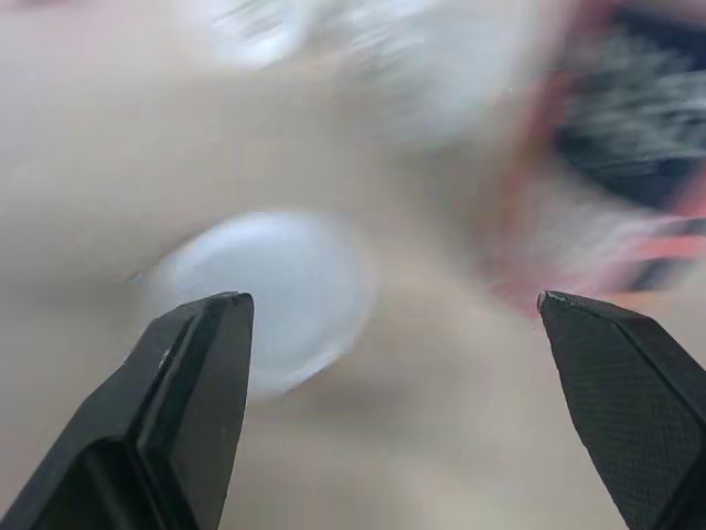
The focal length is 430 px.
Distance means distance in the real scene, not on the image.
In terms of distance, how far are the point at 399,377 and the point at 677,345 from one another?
0.220 feet

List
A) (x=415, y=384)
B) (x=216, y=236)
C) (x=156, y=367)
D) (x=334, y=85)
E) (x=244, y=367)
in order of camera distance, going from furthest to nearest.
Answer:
(x=334, y=85), (x=216, y=236), (x=415, y=384), (x=244, y=367), (x=156, y=367)

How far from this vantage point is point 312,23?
0.252 meters

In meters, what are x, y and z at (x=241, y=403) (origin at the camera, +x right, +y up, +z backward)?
(-0.022, -0.026, -0.081)

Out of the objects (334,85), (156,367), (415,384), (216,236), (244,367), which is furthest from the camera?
(334,85)

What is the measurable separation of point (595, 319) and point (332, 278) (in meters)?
0.083

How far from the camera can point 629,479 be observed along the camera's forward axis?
69 millimetres

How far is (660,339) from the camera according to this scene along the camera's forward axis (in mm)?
71

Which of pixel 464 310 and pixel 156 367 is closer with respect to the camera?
pixel 156 367

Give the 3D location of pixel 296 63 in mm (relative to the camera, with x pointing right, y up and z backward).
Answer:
(-33, 114, -241)

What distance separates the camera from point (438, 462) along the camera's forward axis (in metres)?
0.105

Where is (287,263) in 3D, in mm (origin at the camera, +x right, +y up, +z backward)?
(-23, 1, -147)

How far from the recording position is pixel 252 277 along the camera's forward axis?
14.4 cm

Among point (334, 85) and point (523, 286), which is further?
point (334, 85)

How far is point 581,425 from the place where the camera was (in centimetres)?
8.4

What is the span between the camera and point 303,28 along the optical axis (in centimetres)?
25.3

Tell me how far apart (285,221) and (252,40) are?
157 mm

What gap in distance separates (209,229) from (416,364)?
3.62 inches

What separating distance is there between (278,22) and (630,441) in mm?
268

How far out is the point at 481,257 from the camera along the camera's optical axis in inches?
5.69

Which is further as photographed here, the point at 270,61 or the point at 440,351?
the point at 270,61

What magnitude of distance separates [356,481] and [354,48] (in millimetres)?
233

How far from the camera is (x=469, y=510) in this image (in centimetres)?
9.8
